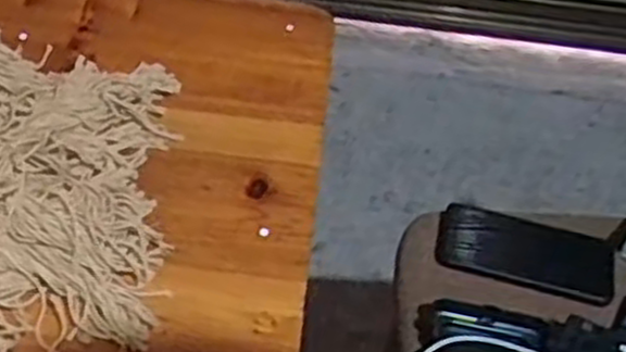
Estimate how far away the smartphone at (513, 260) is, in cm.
87.3
